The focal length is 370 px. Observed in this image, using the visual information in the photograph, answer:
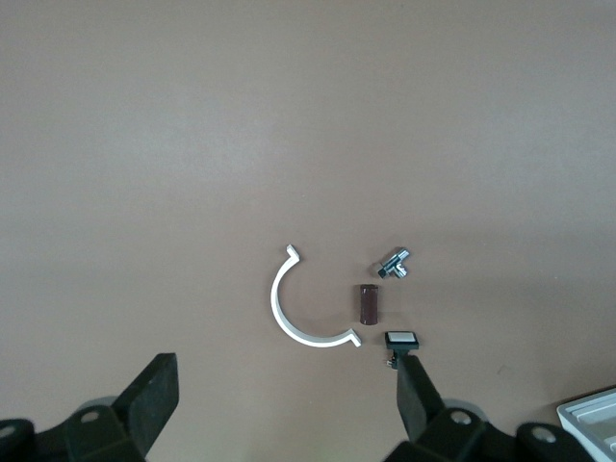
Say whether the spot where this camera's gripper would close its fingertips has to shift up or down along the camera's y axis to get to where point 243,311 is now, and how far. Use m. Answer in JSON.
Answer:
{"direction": "down", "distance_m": 0.068}

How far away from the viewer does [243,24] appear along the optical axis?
0.57 metres

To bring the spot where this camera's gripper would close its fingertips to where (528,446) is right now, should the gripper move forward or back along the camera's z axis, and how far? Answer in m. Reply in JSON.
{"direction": "back", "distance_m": 0.072}

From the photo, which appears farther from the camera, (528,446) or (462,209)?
(462,209)

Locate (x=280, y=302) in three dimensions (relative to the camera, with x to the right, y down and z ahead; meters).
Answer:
(-0.051, 0.114, 0.630)

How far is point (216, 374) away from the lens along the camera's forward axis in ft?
2.15

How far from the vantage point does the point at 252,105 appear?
1.926 ft

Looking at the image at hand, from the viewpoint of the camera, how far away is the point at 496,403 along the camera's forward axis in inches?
24.88

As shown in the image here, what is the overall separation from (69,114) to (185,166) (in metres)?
0.21

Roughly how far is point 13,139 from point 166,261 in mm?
325

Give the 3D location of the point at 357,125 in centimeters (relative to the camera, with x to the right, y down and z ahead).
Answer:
(7.3, -17.1, 58.2)

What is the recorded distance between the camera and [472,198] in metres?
0.59

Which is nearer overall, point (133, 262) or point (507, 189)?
point (507, 189)

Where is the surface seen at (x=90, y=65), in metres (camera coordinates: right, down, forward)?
(-0.353, -0.272, 0.593)

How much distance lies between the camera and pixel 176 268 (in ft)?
2.08

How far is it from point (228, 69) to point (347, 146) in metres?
0.22

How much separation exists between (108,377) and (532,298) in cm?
74.7

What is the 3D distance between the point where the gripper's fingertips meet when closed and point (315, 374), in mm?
513

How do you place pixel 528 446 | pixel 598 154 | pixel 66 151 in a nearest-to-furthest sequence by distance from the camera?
pixel 528 446 → pixel 598 154 → pixel 66 151

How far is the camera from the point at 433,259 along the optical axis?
0.60 metres

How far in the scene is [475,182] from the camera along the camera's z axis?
1.913 ft

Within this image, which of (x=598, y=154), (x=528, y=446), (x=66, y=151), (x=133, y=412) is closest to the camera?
(x=528, y=446)

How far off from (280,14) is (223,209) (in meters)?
0.31

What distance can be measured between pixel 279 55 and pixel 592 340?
2.237ft

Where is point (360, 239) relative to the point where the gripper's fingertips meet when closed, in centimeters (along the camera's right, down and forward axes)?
(9.0, -5.6, 44.2)

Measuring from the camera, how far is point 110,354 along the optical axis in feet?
2.17

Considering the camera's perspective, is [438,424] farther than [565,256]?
No
